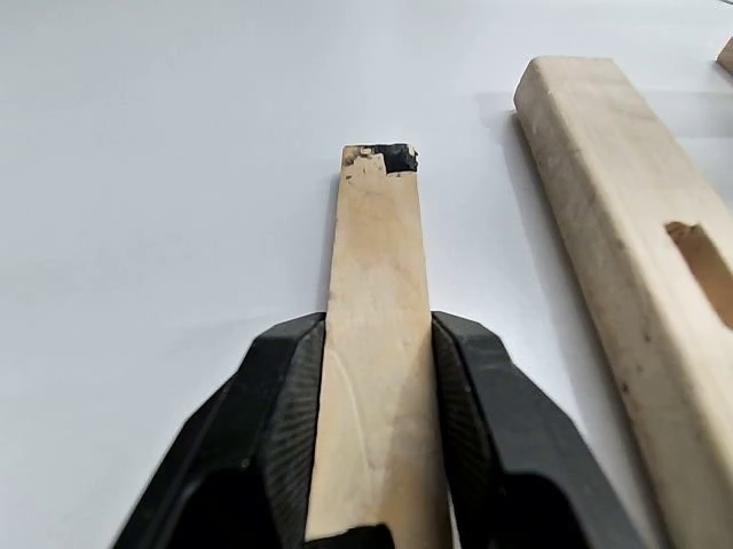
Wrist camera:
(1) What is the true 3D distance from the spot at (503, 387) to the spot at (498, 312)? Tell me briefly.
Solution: My estimate is 4.4 centimetres.
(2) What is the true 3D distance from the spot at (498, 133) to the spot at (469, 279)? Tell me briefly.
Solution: My estimate is 8.1 centimetres.
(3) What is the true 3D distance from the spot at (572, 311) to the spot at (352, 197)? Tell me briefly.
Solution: My estimate is 7.7 centimetres.
